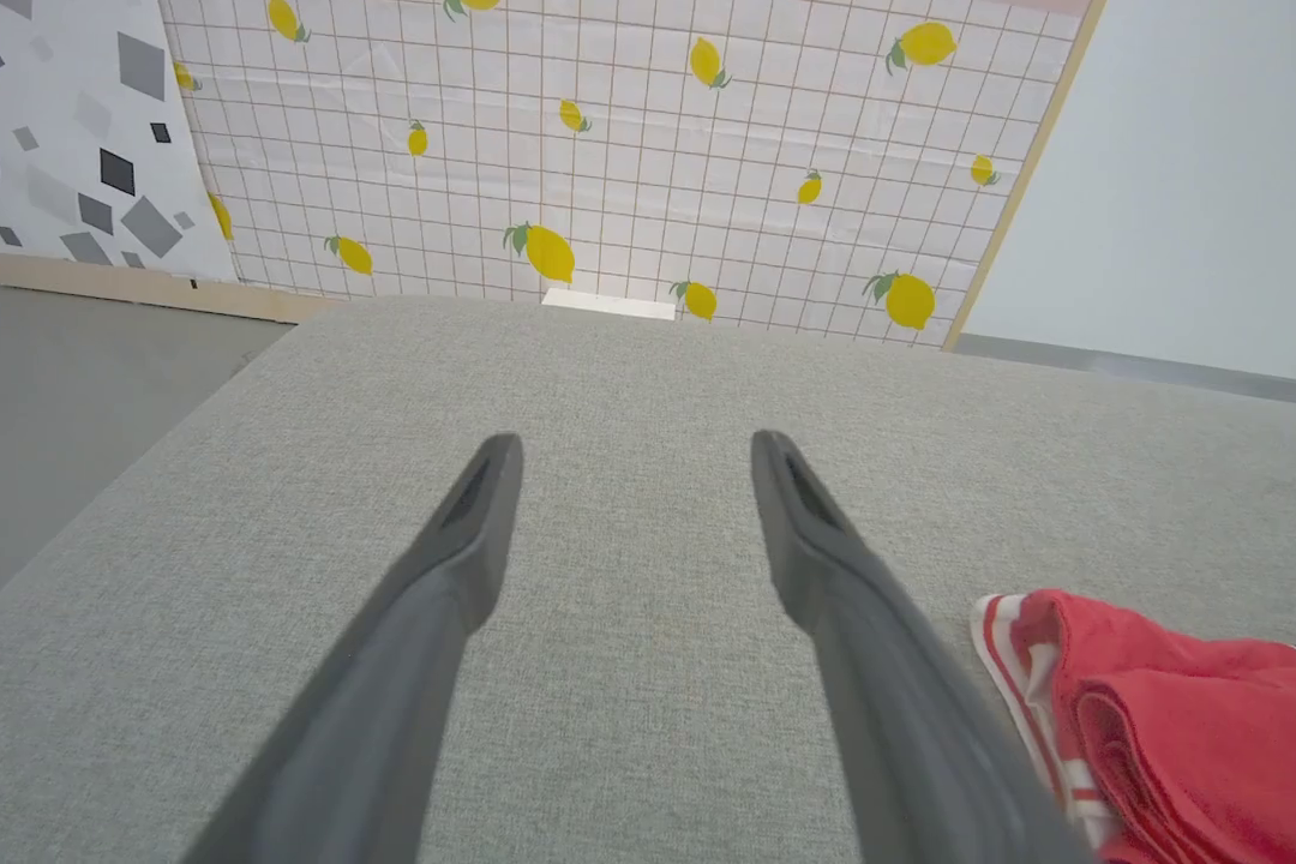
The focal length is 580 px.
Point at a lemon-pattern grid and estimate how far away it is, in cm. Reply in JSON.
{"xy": [738, 160], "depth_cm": 85.7}
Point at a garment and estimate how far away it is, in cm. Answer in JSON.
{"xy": [1203, 742], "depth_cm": 17.8}
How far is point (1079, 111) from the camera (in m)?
0.919
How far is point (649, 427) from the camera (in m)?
0.341
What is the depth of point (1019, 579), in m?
0.266
